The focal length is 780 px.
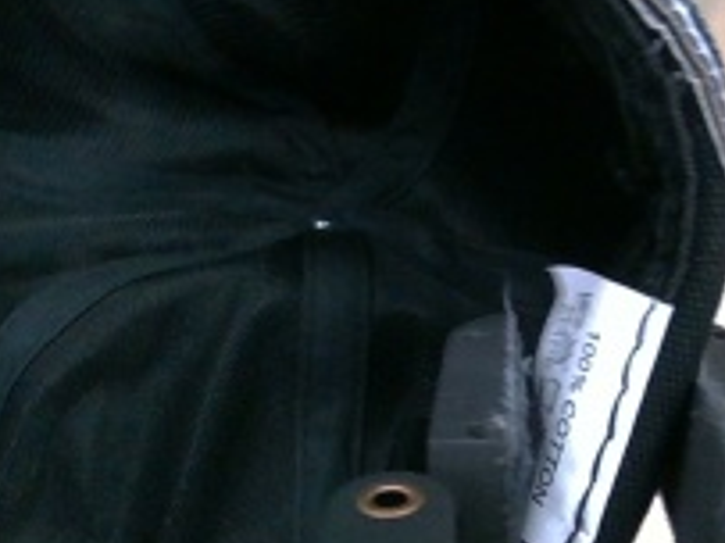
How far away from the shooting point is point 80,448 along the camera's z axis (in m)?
0.178

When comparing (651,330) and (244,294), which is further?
(244,294)

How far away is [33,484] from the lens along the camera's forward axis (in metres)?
0.177

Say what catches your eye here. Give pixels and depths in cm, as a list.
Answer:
- white label (587, 409): 8.6 cm

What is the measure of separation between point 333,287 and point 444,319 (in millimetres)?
27

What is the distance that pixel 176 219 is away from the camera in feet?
0.641

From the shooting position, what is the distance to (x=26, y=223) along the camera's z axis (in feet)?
0.634

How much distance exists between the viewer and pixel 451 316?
17.9 centimetres

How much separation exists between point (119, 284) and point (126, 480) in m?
0.044

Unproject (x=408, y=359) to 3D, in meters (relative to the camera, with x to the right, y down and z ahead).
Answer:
(0.011, 0.020, 0.177)

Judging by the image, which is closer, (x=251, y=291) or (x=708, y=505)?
(x=708, y=505)

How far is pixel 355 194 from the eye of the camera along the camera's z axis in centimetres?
19.4

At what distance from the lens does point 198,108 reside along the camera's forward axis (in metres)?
0.194

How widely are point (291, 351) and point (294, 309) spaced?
10 millimetres

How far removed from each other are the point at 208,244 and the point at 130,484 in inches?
2.22

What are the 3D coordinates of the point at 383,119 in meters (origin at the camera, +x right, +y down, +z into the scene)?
(0.006, -0.036, 0.191)

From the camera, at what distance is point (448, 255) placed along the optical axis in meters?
0.182
